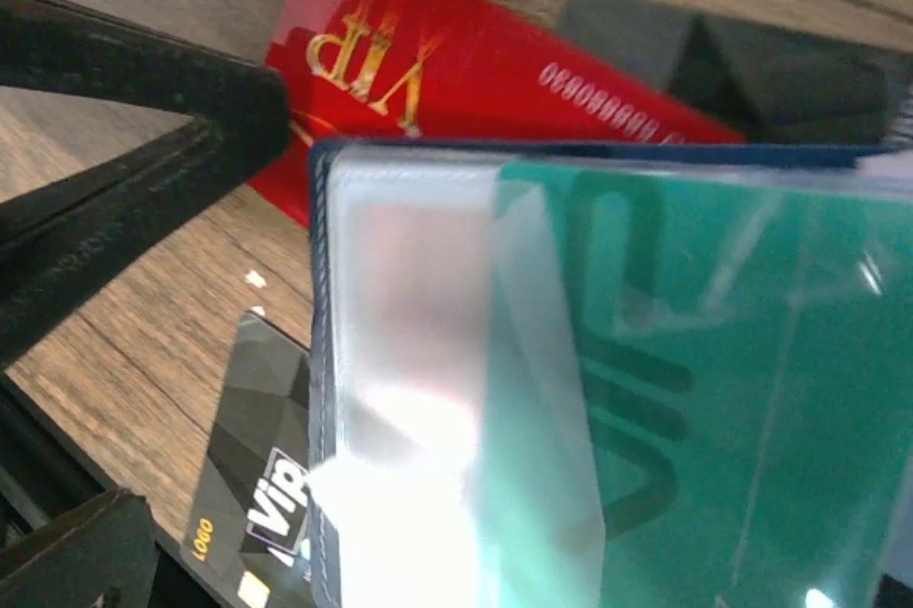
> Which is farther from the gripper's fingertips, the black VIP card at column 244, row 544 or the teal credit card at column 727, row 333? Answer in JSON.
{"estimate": "black VIP card"}
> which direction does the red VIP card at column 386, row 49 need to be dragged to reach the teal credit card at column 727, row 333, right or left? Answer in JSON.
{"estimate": "right"}
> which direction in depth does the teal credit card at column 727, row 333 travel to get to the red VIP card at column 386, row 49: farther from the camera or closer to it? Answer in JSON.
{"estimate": "farther"}
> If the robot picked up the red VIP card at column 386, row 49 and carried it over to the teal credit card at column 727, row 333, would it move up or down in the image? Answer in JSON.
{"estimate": "down"}
